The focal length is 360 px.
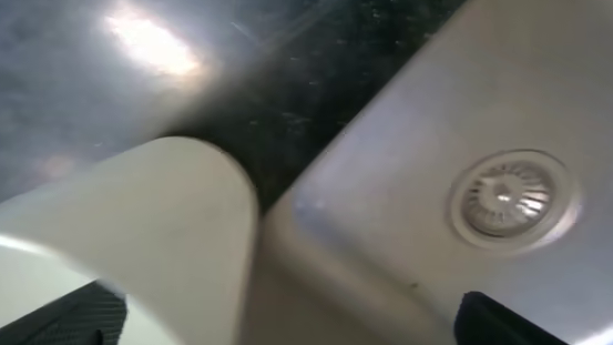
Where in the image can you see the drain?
[510,195]

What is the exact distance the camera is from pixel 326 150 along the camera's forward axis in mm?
175

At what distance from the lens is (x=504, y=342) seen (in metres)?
0.08

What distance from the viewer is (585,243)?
0.19 m

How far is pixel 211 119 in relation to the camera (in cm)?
17.0

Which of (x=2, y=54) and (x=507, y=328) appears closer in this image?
(x=507, y=328)

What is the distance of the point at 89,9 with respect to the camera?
150 millimetres

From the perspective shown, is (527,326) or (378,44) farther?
(378,44)

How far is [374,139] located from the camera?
0.562ft

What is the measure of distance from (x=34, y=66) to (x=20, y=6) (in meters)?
0.03

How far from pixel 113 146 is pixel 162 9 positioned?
0.242 feet

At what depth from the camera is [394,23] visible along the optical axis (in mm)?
148

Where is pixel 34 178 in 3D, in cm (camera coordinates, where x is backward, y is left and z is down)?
(-19.1, 14.9, 0.3)

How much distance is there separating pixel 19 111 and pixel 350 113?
0.16m

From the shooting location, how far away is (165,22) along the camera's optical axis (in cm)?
15.1

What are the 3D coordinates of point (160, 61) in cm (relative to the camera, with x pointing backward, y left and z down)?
(-15.9, 6.5, -4.9)

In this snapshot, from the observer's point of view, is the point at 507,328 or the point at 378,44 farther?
the point at 378,44

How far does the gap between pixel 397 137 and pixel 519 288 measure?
4.74 inches
